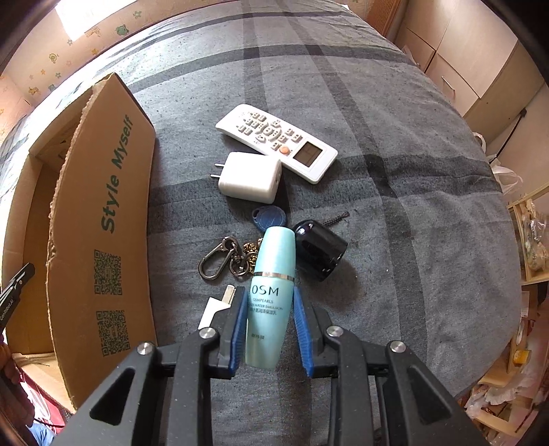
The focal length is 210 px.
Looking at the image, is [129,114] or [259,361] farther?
[129,114]

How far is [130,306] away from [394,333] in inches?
9.06

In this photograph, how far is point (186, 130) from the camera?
0.223m

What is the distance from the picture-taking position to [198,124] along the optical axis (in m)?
0.228

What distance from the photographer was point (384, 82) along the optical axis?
23.4 centimetres

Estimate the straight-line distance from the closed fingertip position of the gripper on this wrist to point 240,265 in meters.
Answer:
0.062

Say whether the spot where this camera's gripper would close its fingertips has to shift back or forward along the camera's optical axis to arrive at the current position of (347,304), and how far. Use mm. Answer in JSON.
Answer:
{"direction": "forward", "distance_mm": 35}

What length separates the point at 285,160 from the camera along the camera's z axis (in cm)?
19.2

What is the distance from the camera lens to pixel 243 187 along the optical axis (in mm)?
180

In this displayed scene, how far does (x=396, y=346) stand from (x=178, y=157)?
0.256m

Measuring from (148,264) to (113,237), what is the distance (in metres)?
0.055

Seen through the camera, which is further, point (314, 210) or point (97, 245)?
point (314, 210)

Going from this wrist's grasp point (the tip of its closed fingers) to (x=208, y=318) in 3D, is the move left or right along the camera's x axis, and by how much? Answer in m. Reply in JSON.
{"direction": "left", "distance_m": 0.050}

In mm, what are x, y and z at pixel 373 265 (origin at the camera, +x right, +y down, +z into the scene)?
(91, 24, 169)

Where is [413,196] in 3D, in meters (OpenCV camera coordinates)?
(0.150, -0.044, 0.182)

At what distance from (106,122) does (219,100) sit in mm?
161

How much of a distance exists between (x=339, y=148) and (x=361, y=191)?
0.057m

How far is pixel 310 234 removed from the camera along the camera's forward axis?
15.3cm

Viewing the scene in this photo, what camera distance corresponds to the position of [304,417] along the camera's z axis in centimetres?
13.5

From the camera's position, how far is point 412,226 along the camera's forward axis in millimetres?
174

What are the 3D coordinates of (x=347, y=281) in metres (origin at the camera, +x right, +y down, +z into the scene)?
(0.065, 0.036, 0.169)

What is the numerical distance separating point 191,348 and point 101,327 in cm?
9.4

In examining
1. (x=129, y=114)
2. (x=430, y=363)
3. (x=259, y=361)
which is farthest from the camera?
(x=129, y=114)

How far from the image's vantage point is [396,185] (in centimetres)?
18.8

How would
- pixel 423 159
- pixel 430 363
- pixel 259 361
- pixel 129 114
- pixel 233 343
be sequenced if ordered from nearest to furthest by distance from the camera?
pixel 233 343, pixel 259 361, pixel 430 363, pixel 129 114, pixel 423 159

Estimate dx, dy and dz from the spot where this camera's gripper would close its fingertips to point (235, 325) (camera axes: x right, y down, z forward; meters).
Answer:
(-0.017, 0.002, -0.043)
